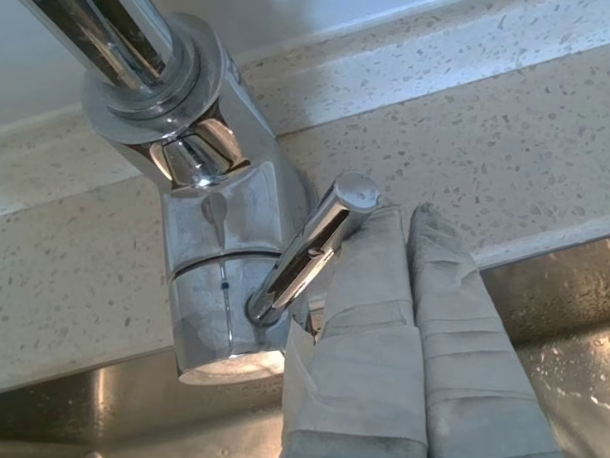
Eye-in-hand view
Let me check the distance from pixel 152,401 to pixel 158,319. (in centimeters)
The straight-line distance between pixel 152,401 and pixel 158,319 is 11.5 centimeters.
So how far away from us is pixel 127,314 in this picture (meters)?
From the viewpoint of this photo, pixel 127,314 is 0.284 meters away.
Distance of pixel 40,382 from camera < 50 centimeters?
yes
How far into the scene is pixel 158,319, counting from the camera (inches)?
Pixel 158,319 has a depth from the camera of 10.9 inches.
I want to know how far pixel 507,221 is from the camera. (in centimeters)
The camera sees pixel 507,221 at a depth of 25.5 centimeters.
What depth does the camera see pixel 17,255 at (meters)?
Seen from the camera, pixel 17,255 lies at a depth of 0.318 meters.
